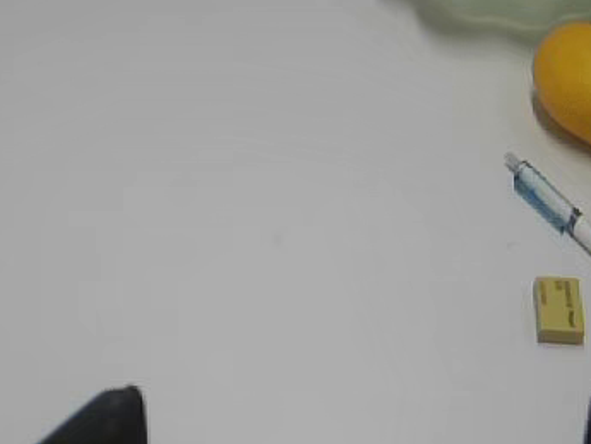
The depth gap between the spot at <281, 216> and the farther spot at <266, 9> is 13.5 centimeters.
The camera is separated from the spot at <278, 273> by 44.3 centimeters.
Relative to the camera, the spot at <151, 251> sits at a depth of 45.9 centimeters.
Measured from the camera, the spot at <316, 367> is 40.4 centimeters away.
